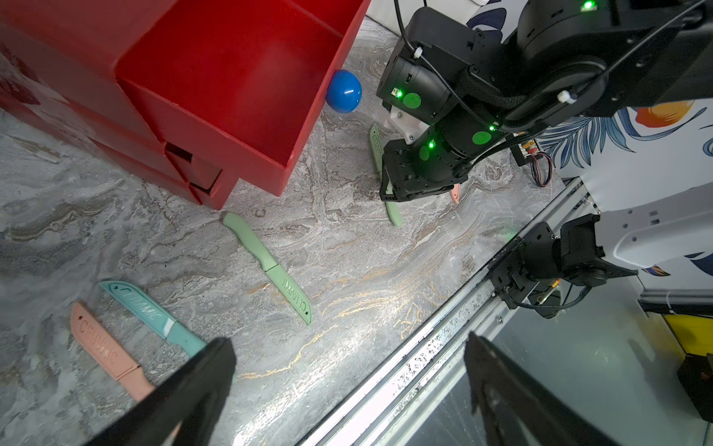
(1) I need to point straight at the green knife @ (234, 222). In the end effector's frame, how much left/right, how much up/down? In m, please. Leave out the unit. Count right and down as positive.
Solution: -0.149, 0.066
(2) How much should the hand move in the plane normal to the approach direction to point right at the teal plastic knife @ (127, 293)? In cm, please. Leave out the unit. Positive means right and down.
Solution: -24.0, 10.7
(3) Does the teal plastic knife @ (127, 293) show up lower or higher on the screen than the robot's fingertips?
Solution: higher
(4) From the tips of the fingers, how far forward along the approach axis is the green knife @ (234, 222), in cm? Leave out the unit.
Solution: 21.5
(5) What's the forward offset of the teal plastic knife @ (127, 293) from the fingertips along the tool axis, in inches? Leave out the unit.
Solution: 5.5
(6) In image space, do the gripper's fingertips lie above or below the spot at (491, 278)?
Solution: below
